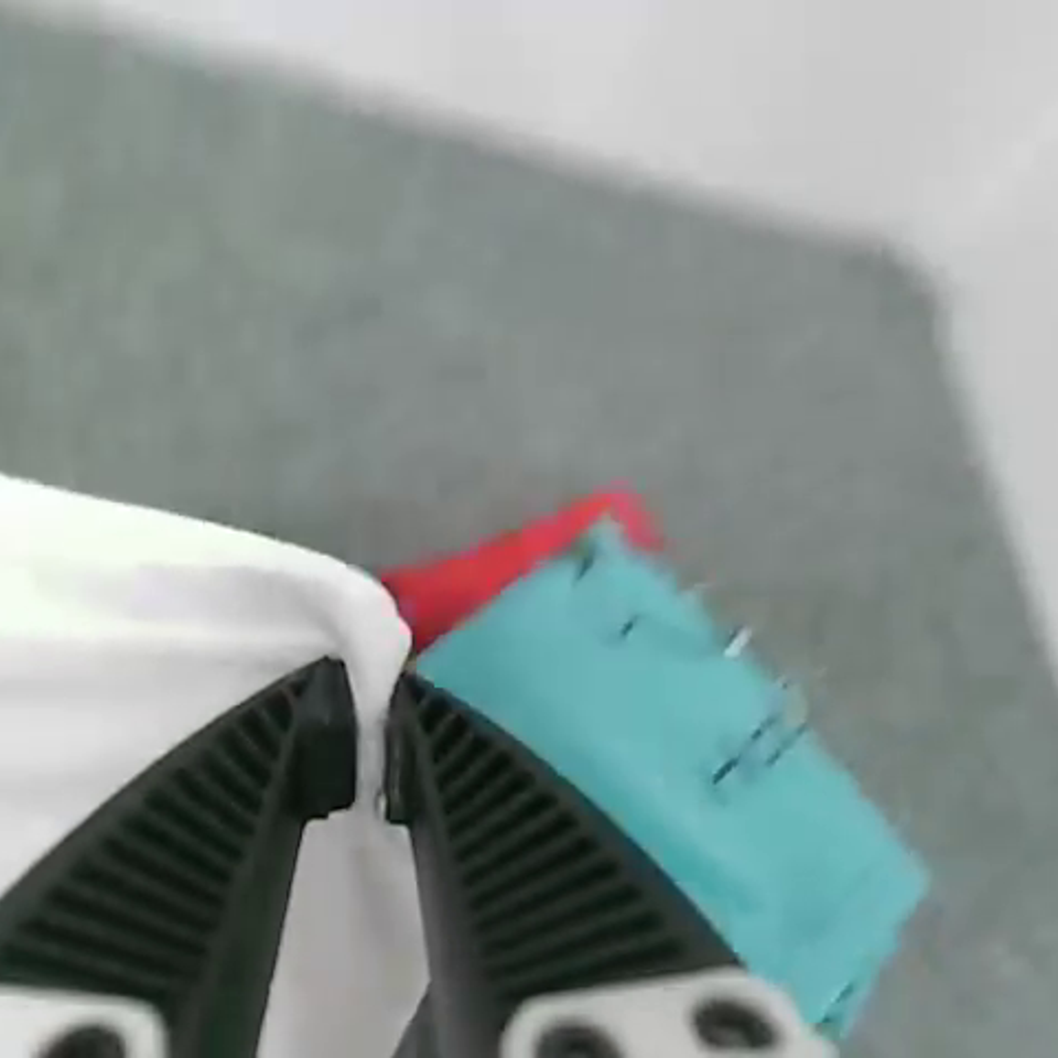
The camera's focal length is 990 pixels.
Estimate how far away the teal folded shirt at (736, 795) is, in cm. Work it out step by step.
True size: about 16.9 cm
Opposite edges: (507, 589), (896, 938)
Size in the image = sqrt((896 - 507)^2 + (938 - 589)^2) = 523 px
Depth = focal length * true size / size in the image = 990 * 16.9 / 523 = 32.0 cm
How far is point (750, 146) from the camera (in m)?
0.542
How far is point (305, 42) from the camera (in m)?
0.474
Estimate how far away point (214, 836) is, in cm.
9.8
